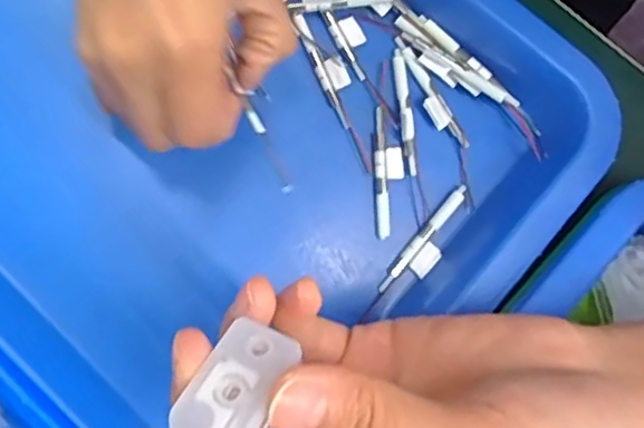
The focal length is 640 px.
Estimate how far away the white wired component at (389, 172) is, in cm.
29.0
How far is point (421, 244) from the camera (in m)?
0.281
